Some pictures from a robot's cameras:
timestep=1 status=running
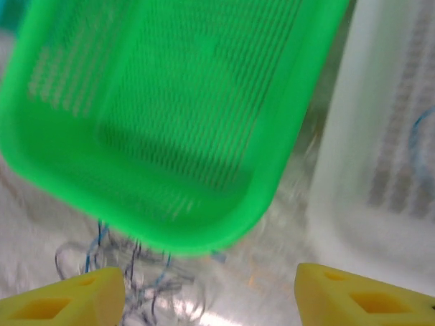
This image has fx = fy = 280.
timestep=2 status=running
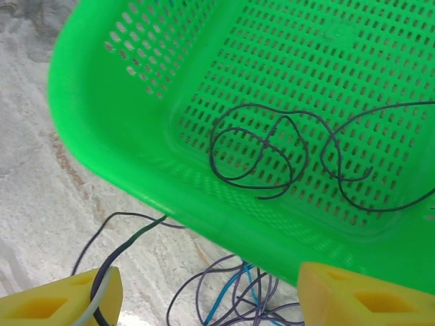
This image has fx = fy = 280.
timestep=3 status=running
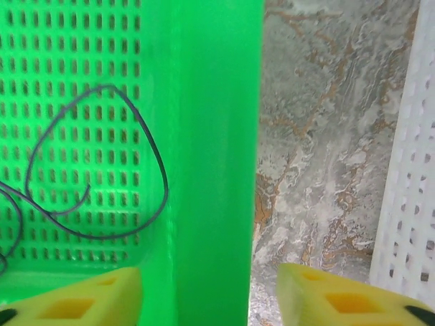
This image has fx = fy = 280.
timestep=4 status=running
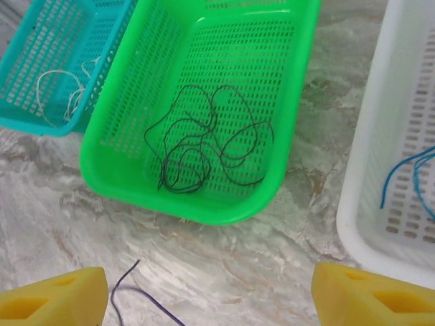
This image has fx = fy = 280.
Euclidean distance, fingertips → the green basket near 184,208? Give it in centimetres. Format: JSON {"value_cm": 19}
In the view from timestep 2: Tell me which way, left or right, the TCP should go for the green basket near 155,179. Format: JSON {"value": "left"}
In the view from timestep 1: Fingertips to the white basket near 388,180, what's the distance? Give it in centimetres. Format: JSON {"value_cm": 21}
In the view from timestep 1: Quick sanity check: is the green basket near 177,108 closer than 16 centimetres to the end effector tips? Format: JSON {"value": false}
